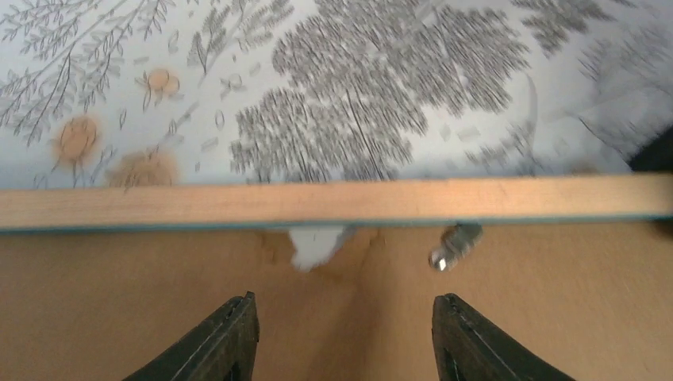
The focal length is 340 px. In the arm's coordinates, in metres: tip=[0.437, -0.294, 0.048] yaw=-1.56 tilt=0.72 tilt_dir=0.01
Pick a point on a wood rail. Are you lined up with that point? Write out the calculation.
Wood rail: at (634, 196)
Spot straight below the gripper: (345, 311)
Offset right in the image ≈ 0.102 m
Offset up in the image ≈ 0.036 m
Image right, in the arm's axes = (cos(yaw), sin(yaw)) = (cos(-1.56), sin(-1.56)) = (0.011, -1.000)
Image up, in the arm's axes = (-sin(yaw), cos(yaw)) = (1.000, 0.011)
Move = offset right × image right + offset up × image up = 0.102 × (0.011, -1.000) + 0.036 × (1.000, 0.011) = (0.037, -0.102) m
Target = tip + move = (0.437, -0.294) + (0.037, -0.102) = (0.474, -0.396) m
Distance to move = √(0.037² + (-0.102)²) = 0.109 m
Lined up (within 0.02 m)? 0.109 ≥ 0.02, so no
